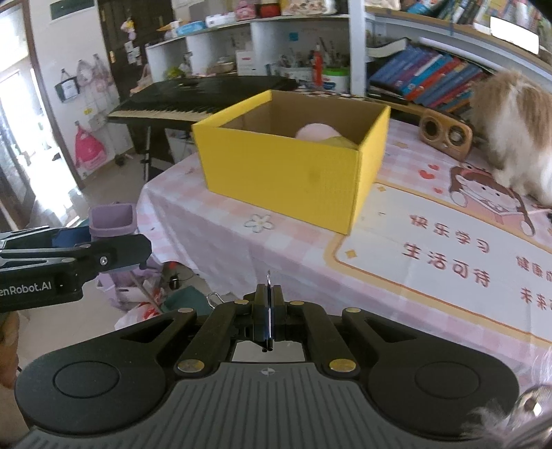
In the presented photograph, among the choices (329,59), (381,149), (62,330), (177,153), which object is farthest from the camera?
(177,153)

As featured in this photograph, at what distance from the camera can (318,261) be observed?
0.291m

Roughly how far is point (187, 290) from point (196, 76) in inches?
39.24

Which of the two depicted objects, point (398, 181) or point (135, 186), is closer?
point (398, 181)

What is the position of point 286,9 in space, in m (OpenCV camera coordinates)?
(0.064, -0.671, 0.570)

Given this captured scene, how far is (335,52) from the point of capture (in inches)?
30.77

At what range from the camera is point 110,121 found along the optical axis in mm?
1043

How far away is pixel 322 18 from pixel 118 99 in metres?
2.221

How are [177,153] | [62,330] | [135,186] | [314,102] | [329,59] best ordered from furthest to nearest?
1. [135,186]
2. [177,153]
3. [62,330]
4. [329,59]
5. [314,102]

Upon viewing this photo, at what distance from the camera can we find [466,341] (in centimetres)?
19.1

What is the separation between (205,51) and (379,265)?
1.253 meters

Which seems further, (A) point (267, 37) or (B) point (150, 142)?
(B) point (150, 142)

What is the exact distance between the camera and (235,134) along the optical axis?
1.002 feet

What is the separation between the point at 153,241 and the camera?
0.559 meters

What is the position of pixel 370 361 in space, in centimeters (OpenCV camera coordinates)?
(2.9, 3.6, 6.0)

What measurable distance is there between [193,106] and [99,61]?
1.933 m

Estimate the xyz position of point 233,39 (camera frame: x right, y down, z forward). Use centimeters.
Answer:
(-16.5, -96.3, 104.6)

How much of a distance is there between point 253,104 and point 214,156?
152 mm

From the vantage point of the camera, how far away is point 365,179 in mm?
310

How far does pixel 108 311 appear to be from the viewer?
109.7cm

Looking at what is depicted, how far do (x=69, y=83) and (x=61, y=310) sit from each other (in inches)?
74.99

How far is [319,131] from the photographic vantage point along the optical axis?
39.1 cm

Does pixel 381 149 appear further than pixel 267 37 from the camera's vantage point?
No
